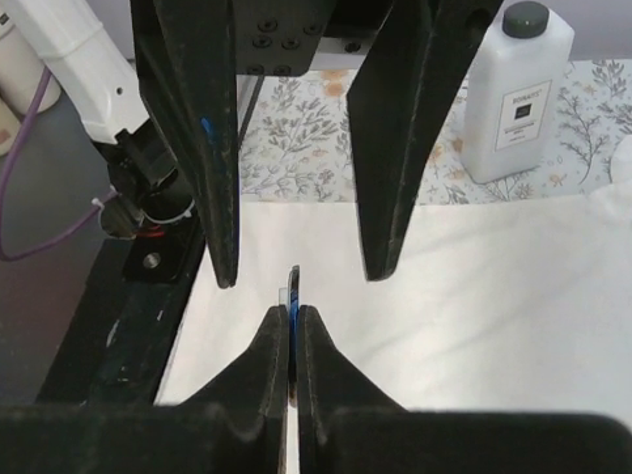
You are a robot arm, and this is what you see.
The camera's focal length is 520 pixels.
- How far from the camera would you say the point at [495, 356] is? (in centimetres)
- 44.3 cm
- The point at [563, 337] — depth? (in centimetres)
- 44.4 cm
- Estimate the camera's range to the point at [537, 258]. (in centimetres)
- 49.0 cm
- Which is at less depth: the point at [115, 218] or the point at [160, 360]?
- the point at [160, 360]
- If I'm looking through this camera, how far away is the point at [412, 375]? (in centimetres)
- 44.5 cm
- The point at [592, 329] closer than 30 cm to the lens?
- no
